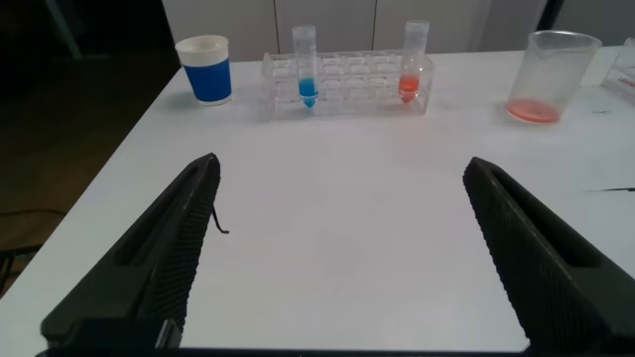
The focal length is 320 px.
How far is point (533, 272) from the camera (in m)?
0.08
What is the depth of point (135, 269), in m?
0.07
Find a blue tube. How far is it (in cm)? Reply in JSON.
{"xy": [305, 68], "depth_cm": 45.1}
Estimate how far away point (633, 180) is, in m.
0.35
